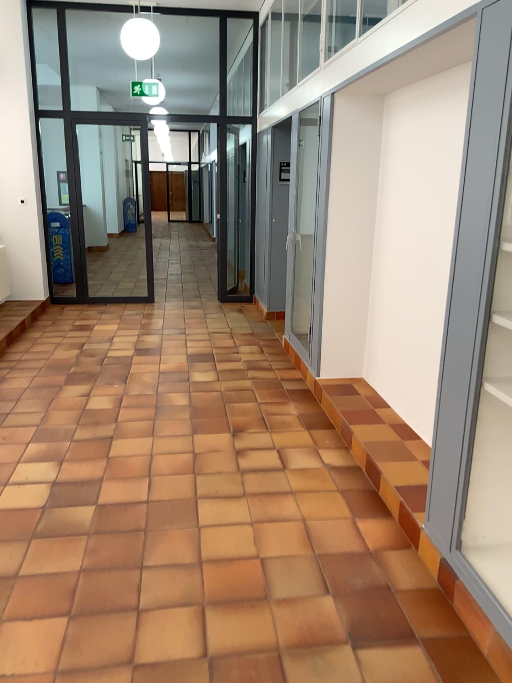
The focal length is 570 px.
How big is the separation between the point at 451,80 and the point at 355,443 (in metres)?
2.05

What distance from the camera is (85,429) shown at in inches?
143

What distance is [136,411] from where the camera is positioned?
12.9 feet

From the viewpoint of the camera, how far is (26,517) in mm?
2686

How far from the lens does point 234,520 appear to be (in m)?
2.69

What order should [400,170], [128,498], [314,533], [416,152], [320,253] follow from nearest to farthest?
[314,533] < [128,498] < [416,152] < [400,170] < [320,253]

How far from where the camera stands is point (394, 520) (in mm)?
2711

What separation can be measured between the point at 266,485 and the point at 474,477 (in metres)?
1.14

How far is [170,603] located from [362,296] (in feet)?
9.08

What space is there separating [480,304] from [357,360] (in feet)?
7.89

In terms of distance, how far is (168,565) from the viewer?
2369mm

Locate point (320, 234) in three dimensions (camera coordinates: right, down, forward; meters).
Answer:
(0.50, -0.76, 4.35)

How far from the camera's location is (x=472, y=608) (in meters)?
2.04

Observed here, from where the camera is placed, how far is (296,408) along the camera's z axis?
406 cm

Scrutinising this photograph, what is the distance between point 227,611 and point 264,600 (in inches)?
6.0

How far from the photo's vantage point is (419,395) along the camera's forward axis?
3.31 metres

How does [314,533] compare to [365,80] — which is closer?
[314,533]

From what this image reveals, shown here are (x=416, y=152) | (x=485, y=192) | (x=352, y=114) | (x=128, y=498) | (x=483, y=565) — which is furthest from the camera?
(x=352, y=114)

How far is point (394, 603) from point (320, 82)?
122 inches

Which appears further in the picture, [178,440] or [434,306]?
[178,440]

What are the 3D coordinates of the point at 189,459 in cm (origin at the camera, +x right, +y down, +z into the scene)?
(-38, 72, 328)

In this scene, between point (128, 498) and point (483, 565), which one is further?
point (128, 498)

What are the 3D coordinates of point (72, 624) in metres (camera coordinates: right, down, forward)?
(-0.66, 1.05, 2.05)
